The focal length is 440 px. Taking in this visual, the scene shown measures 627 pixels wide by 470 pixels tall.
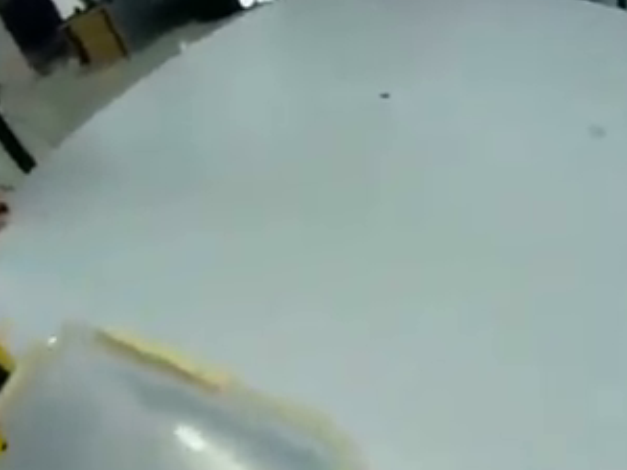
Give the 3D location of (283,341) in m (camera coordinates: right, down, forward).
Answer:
(-0.018, 0.062, 0.253)

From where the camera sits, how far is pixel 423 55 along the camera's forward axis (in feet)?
1.706

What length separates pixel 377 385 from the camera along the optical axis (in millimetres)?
219

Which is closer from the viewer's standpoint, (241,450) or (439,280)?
(241,450)

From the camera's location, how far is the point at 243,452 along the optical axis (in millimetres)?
206

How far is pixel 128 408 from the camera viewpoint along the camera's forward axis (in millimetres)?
242

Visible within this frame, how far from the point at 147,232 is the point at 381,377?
24.6 centimetres

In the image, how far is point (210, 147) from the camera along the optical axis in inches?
17.94

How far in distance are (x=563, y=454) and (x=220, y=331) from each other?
0.689 feet

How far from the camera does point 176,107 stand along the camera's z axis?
0.578m

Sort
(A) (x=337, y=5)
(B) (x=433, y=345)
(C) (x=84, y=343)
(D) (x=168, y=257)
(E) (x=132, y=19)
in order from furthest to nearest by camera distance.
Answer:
(E) (x=132, y=19) > (A) (x=337, y=5) > (D) (x=168, y=257) > (C) (x=84, y=343) > (B) (x=433, y=345)

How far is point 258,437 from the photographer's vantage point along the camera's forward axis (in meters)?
0.211

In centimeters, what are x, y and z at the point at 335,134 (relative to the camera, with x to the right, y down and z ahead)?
(2.1, -9.5, 40.9)

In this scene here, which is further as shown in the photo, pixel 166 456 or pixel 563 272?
pixel 563 272

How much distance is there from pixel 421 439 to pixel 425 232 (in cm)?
14.1

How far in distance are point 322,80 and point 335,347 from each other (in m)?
0.371

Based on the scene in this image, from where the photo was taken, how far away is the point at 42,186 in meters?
0.544

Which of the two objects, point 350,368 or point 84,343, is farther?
point 84,343

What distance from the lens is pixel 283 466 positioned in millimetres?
196

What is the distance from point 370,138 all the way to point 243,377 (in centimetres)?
24.3

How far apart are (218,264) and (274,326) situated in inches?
3.09

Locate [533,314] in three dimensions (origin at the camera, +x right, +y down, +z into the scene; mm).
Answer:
(126, 38, 228)

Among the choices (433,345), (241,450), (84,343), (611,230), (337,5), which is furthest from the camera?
(337,5)
